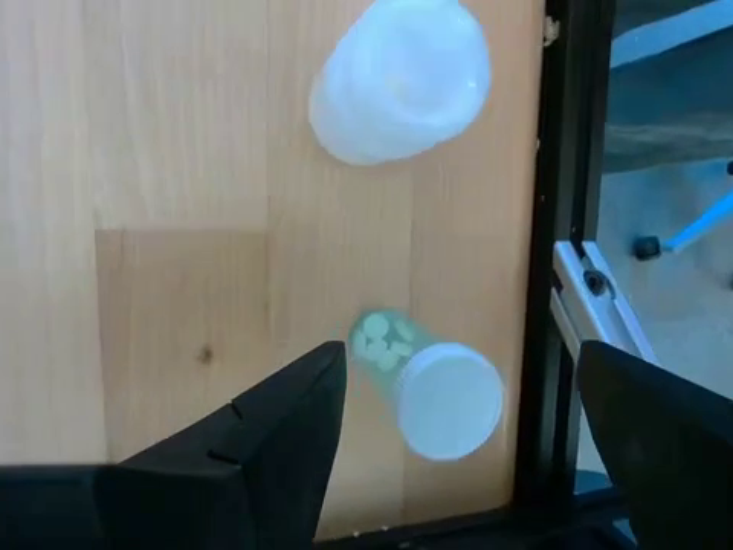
[request] What distance is there between the spot at pixel x=38, y=442 and the tipped green bottle seen at x=425, y=382 in mm? Roughly is fine. Format: JSON
[reply] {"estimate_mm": 119}
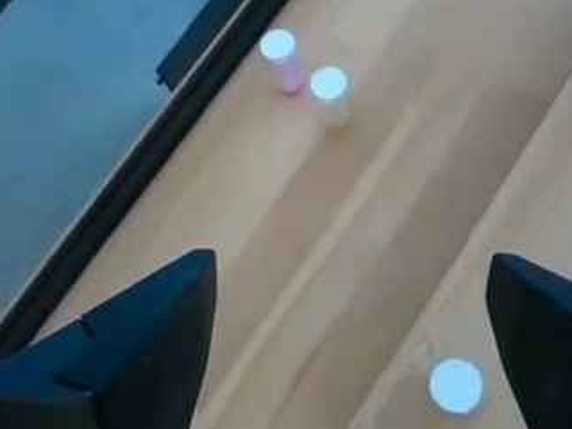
[request] What distance is there between the spot at pixel x=420, y=242 and the pink bottle seen at x=283, y=58 in mm? Roughly is fine. Format: JSON
[reply] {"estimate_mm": 173}
